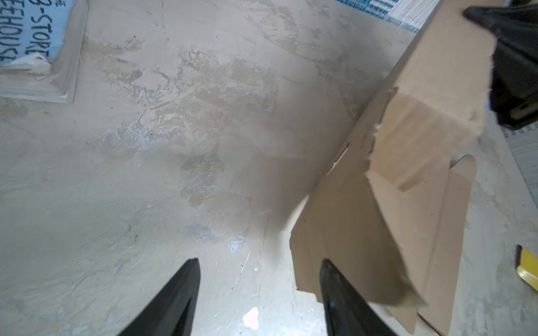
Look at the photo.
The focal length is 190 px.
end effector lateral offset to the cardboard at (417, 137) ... 0.098 m to the right
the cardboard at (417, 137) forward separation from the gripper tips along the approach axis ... 0.046 m
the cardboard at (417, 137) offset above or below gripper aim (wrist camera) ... 0.049 m up
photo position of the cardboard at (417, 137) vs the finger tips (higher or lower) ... higher
